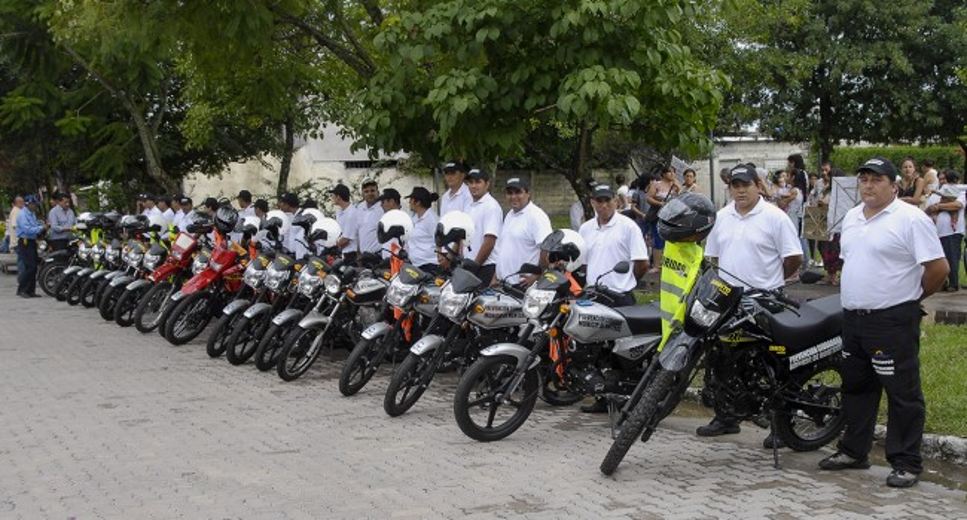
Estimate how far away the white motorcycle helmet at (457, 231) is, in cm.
970.3
